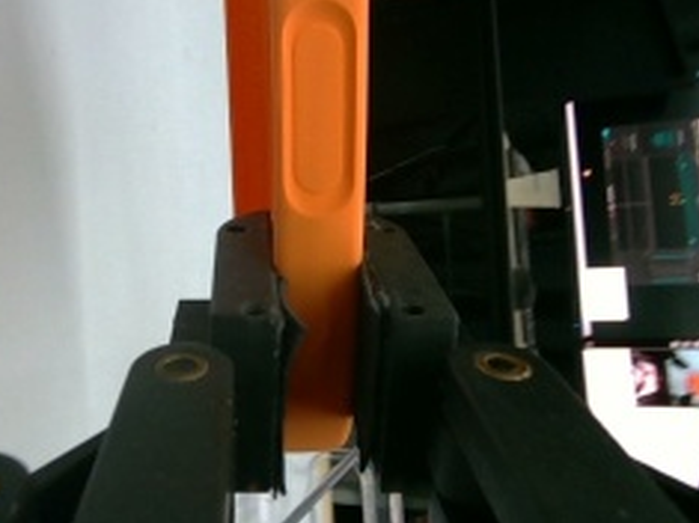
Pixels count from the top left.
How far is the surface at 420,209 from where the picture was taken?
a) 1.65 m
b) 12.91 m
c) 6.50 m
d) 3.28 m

a) 1.65 m

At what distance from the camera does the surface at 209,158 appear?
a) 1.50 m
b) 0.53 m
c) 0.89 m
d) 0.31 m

d) 0.31 m

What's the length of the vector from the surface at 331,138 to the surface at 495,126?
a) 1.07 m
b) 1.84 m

a) 1.07 m

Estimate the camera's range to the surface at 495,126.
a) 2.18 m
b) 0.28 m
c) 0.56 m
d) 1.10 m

d) 1.10 m

